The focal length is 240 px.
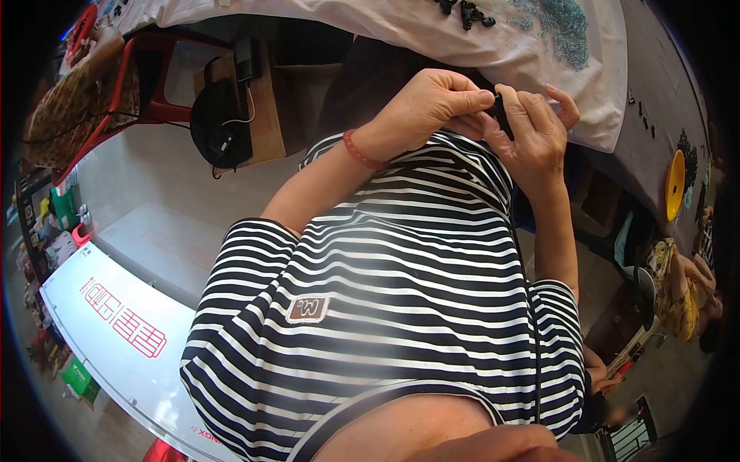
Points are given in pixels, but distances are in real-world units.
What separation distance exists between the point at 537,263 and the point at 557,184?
148 millimetres

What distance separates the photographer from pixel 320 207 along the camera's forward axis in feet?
0.899

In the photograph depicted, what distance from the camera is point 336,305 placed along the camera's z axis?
16.6 centimetres

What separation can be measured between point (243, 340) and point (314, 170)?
0.633ft

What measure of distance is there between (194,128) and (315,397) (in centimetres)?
79.2

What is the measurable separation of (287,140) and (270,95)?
184 millimetres

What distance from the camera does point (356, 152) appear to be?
9.01 inches

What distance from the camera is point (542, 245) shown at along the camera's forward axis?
0.845 feet

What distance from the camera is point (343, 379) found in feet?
0.442

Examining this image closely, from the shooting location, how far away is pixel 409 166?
27.3 centimetres

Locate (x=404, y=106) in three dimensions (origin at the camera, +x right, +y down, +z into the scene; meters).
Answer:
(0.036, -0.123, 0.195)

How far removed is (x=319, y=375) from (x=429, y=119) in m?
0.228

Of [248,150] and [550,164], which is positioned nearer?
[550,164]

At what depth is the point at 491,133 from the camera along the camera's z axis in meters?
0.202

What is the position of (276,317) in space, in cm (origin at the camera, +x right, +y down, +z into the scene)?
(-6.6, 5.9, 15.8)

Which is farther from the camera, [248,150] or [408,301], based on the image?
[248,150]

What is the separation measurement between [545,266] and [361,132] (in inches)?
11.82

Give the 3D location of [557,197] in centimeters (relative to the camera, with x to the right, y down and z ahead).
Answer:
(22.1, -4.7, 20.5)

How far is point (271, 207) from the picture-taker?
0.958 feet

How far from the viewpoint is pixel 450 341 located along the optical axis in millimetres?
164
